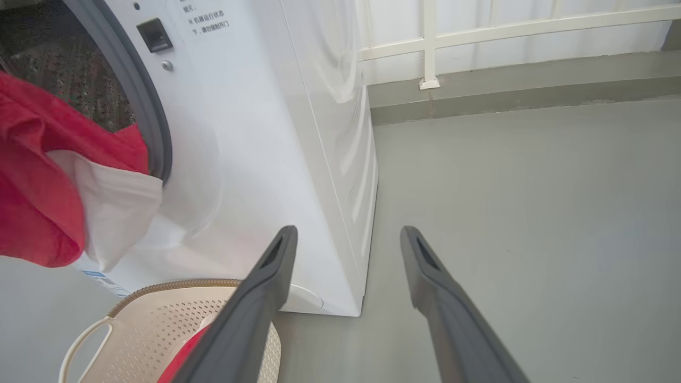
Checking pixel (152, 26) against pixel (261, 195), the one with less depth is pixel (152, 26).
Measured from the camera, pixel (271, 183) is 283 mm away.
Of the pair pixel (155, 93) and pixel (533, 61), the one farther out is pixel (533, 61).
Straight-line distance, pixel (261, 195) to pixel (533, 61): 1344 mm.
Pixel (182, 244) lies at roughly 408 mm from the camera.
Pixel (205, 199) sits 344 mm from the camera.
